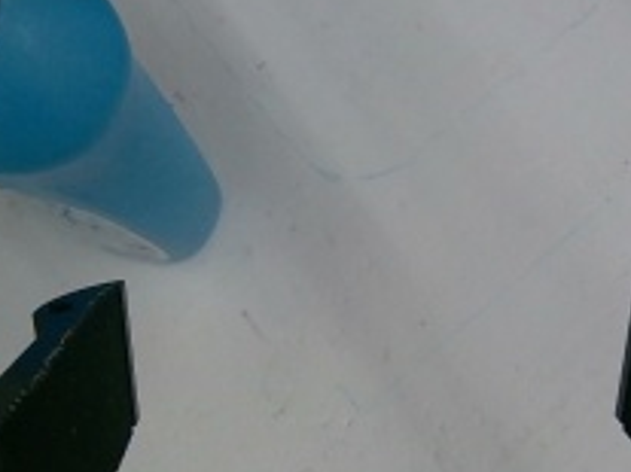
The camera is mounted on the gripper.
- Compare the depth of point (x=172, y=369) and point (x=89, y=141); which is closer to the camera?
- That's point (x=89, y=141).
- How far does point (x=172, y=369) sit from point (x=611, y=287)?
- Straight line: 19.6 cm.
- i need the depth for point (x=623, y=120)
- The camera is 30.6 cm from point (x=623, y=120).
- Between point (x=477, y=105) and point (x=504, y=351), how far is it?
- Around 11.2 cm.
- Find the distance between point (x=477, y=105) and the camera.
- Estimated at 30.5 cm.
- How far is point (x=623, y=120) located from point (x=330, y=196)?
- 13.8 cm or so.
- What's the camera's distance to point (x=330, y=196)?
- Somewhere near 29.6 cm.
